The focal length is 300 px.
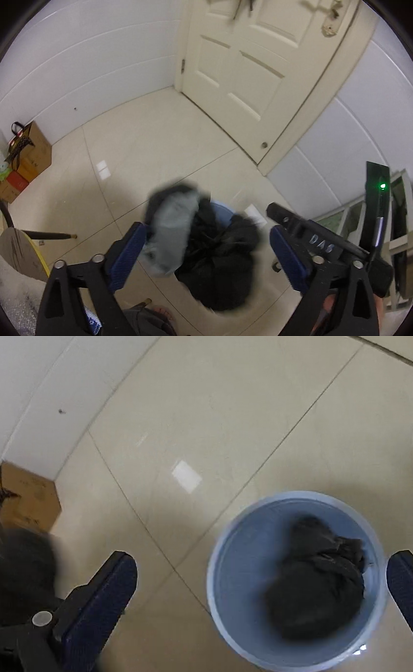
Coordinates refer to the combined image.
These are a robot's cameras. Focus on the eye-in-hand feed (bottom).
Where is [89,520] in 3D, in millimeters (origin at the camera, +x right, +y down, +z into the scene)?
(-412, 65, 999)

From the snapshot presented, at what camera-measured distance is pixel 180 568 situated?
75.1 centimetres

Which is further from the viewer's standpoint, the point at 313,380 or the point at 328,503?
the point at 313,380

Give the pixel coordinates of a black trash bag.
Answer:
(315,594)

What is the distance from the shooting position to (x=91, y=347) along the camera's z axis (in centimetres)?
94.6

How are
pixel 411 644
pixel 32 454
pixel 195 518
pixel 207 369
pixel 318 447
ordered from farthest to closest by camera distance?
pixel 32 454 → pixel 207 369 → pixel 195 518 → pixel 318 447 → pixel 411 644

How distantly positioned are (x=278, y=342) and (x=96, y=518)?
2.631 feet

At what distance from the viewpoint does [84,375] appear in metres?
1.005

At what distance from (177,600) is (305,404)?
0.584 metres

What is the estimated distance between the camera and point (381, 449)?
0.555 m

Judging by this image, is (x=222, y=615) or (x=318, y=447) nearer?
(x=222, y=615)

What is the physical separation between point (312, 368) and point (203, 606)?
2.156ft

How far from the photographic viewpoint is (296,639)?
0.446 m

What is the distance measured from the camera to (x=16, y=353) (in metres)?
0.785

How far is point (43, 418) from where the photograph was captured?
101.2 centimetres

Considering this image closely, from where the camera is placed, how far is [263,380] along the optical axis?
2.488ft

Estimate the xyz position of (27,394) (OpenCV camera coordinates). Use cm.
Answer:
(-67.4, -36.5, 91.2)

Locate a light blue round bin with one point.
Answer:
(227,615)

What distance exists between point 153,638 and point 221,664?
8.23 inches
